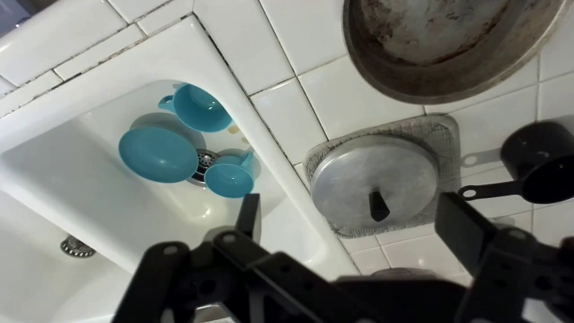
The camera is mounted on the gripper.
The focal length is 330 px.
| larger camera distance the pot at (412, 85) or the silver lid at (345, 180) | silver lid |
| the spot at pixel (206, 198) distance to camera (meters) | 0.751 |
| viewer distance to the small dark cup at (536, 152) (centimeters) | 34.2 |
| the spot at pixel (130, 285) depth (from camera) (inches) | 3.6 |
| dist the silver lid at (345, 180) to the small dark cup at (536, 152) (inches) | 7.8 |
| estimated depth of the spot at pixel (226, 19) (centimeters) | 29.7 |
